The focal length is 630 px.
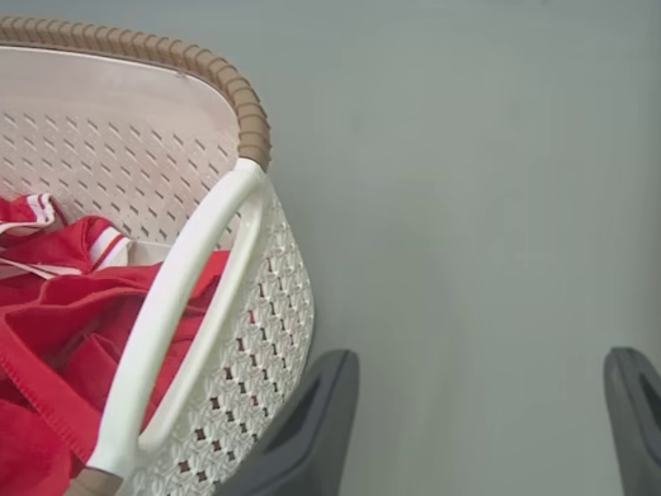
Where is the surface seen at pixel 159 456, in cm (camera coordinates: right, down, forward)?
(-5.2, 6.5, 20.2)

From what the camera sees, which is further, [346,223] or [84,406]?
[346,223]

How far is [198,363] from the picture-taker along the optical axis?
21.7 cm

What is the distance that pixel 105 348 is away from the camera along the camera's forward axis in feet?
0.88

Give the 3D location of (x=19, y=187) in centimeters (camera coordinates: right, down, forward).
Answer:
(-17.5, -3.2, 42.4)

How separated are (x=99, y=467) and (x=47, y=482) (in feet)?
0.22

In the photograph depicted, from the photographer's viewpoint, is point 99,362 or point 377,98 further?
point 377,98

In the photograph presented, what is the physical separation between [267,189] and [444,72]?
249 millimetres

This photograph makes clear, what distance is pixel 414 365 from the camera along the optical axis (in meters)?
0.34

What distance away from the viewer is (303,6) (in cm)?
53.0

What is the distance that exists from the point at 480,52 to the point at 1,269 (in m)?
0.32

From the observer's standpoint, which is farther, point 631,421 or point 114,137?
point 114,137

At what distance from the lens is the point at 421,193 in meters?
0.40

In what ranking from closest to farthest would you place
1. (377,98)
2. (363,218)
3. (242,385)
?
(242,385), (363,218), (377,98)

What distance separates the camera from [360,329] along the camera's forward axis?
1.182 ft

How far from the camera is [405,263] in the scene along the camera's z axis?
1.234ft

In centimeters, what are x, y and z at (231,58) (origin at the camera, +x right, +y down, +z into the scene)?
(-6.8, -13.6, 51.8)

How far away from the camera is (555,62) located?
42.8cm

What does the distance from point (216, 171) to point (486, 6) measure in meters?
0.26

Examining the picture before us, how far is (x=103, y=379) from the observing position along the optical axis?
0.839 feet

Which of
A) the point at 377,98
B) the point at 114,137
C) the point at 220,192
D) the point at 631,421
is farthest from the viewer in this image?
the point at 377,98

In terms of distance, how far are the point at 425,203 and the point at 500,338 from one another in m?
0.10

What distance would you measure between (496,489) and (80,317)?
0.20 m
